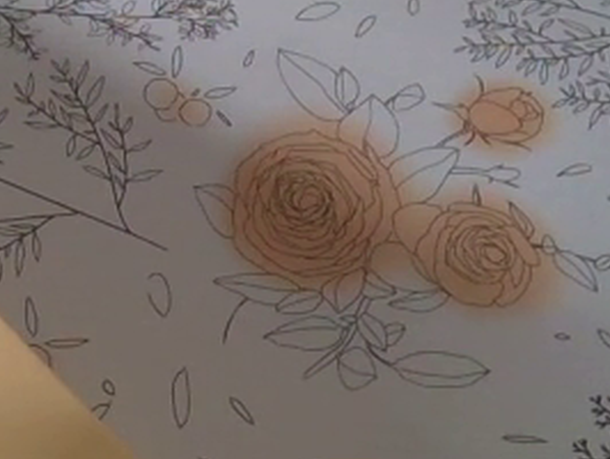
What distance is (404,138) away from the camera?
23.6 centimetres

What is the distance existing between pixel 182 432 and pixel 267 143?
75mm

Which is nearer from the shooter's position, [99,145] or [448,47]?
[99,145]

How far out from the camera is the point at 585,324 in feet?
0.73

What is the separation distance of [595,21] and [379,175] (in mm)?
78

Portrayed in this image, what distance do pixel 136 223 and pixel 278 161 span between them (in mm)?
39

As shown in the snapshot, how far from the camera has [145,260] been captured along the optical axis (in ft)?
0.70

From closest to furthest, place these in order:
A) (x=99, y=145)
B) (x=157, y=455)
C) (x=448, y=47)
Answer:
(x=157, y=455)
(x=99, y=145)
(x=448, y=47)

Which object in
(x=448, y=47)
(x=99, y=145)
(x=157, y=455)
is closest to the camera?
(x=157, y=455)

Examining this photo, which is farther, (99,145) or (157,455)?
(99,145)

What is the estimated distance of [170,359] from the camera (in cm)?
20.6

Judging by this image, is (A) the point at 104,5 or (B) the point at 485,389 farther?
(A) the point at 104,5

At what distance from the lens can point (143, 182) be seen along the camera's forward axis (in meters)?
0.22

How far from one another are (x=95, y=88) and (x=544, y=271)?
0.393 feet

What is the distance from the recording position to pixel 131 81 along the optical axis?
23.1 centimetres

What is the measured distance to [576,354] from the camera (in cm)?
22.0

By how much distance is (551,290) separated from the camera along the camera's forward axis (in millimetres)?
225

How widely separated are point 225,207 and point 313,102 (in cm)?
3.8

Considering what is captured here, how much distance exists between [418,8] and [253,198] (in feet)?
0.24

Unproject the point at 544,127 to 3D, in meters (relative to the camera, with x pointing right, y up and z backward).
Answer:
(0.060, 0.027, -0.242)

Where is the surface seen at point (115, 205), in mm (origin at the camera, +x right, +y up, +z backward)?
(-47, 6, -218)

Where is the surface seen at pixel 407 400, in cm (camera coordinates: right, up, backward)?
(2.2, -3.8, -21.0)

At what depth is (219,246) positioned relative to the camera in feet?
0.71
